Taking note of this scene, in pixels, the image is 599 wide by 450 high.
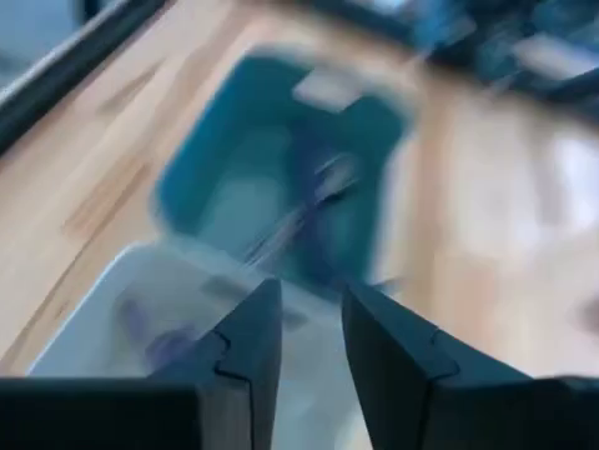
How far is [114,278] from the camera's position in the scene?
194 millimetres

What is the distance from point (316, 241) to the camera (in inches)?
12.10

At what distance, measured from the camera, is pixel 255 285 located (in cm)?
20.8

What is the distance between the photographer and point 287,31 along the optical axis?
50.0 centimetres

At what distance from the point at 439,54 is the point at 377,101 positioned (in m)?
0.255

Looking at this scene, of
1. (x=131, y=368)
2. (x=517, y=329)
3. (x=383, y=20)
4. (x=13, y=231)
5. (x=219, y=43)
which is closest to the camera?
(x=131, y=368)

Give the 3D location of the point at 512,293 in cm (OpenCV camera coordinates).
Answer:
(17.9, 5.7, 34.8)

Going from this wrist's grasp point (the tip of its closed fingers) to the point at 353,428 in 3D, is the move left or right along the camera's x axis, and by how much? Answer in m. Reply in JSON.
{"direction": "right", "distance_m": 0.030}

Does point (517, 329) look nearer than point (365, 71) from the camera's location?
Yes

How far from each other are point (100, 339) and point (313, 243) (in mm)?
160

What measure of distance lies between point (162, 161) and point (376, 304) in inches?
11.40

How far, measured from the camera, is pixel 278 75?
34.1 centimetres

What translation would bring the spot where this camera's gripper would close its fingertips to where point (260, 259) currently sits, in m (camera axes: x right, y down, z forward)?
(-0.033, 0.005, 0.183)

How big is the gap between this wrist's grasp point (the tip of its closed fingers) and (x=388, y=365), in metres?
0.038

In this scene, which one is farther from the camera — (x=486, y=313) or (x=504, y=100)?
(x=504, y=100)

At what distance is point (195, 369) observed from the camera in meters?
0.059

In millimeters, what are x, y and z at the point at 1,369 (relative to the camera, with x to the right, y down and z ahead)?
(-171, 83, 220)

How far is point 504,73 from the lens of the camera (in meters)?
0.527

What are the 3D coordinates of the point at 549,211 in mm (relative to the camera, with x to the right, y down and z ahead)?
(253, -13, 422)

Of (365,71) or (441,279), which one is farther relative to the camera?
(365,71)

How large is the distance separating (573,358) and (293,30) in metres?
0.448

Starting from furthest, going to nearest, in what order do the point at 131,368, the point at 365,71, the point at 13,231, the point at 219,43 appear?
the point at 365,71
the point at 219,43
the point at 13,231
the point at 131,368

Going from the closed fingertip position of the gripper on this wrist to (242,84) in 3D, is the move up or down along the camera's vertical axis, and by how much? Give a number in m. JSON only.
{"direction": "up", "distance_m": 0.133}

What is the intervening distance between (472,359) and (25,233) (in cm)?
30.0

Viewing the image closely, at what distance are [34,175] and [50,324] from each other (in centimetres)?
12.4

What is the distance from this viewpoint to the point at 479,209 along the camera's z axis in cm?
39.9

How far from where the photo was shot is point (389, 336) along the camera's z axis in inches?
2.89
